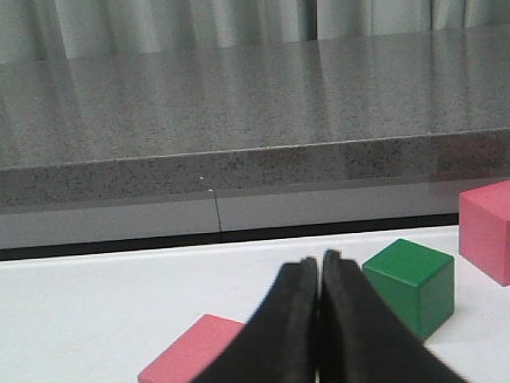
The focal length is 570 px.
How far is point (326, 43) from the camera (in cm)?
108.0
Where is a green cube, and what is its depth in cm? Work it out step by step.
Position in the image: (412, 275)
Endpoints: (388, 247), (450, 314)
Size in the image = √((450 − 388)² + (314 − 247)²) = 91 px
True size ≈ 6.6 cm
Distance from the camera = focal length × true size / size in the image = 570 × 6.6 / 91 = 41.3 cm
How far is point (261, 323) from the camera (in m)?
0.09
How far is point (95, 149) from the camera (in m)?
0.56
